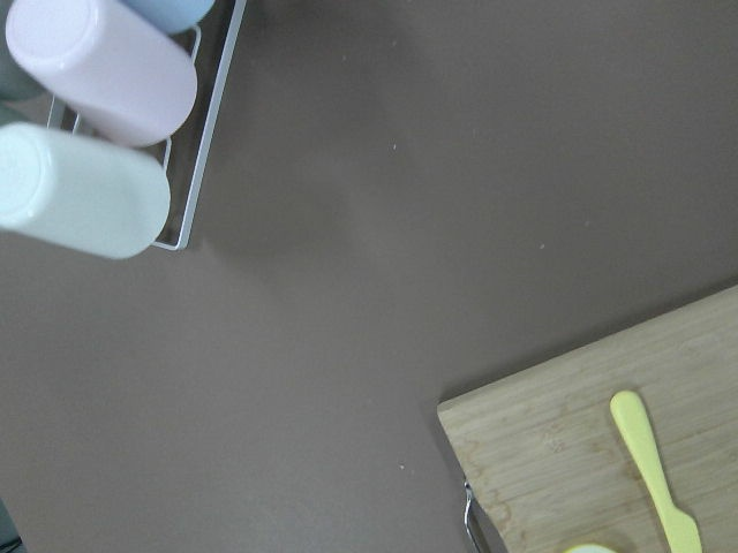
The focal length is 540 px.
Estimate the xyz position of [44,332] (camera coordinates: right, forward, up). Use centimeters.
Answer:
(-28.0, 46.0, -4.6)

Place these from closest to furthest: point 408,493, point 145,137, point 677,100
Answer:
point 145,137 → point 677,100 → point 408,493

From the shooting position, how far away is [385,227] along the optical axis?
0.415 meters

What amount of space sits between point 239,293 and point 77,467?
0.217m

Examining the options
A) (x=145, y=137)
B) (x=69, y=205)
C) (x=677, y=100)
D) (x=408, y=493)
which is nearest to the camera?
(x=69, y=205)

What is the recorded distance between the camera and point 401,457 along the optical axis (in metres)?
0.431

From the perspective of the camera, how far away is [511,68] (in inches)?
15.45

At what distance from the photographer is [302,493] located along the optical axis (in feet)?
1.457

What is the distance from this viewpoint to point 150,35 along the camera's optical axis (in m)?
0.303

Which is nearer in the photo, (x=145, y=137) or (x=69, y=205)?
(x=69, y=205)

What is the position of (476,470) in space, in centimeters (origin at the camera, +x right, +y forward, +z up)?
(8.2, 40.7, -14.6)

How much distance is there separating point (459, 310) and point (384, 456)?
0.439 feet

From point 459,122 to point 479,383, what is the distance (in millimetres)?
200

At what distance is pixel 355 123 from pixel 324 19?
0.269 ft

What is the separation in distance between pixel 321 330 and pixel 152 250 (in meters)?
0.154

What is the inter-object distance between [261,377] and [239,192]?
0.151 meters

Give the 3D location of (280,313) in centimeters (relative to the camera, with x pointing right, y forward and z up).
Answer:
(-7.1, 43.2, -2.8)

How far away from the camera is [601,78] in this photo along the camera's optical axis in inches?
15.18

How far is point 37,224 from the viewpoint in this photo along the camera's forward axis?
0.280 meters

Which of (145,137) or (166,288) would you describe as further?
(166,288)

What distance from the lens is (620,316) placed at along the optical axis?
399 mm

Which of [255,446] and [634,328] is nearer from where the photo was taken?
[634,328]

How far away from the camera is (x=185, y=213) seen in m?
0.425
